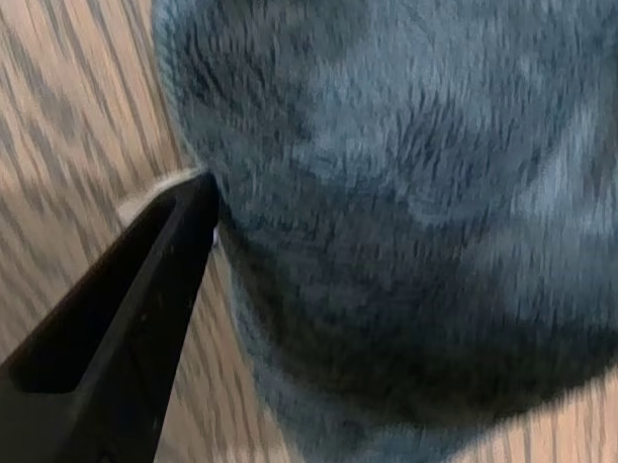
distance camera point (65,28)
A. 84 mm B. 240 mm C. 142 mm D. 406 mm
C. 142 mm

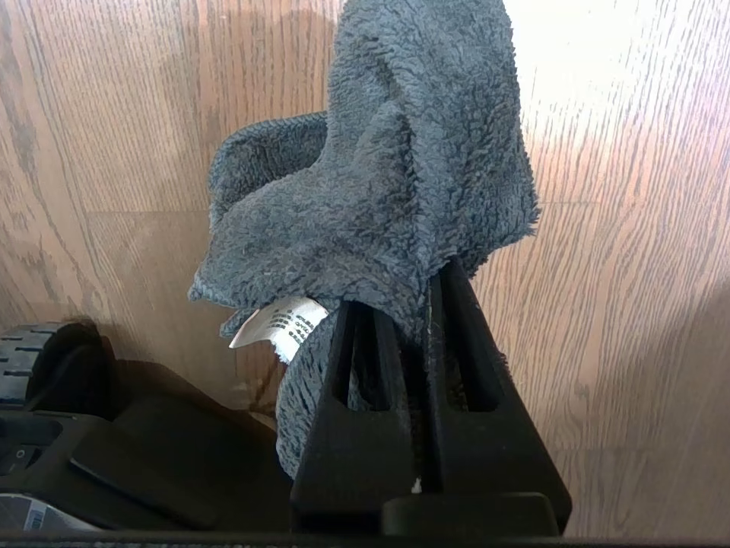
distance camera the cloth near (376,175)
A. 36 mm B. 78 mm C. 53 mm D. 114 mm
D. 114 mm

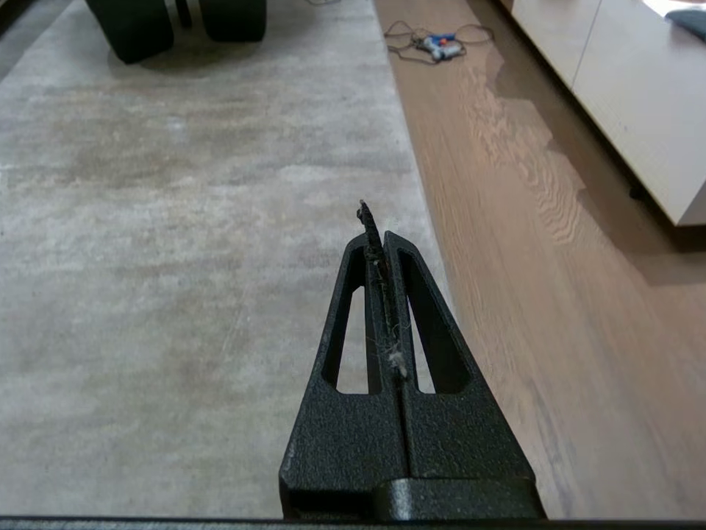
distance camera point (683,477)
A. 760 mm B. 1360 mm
A. 760 mm

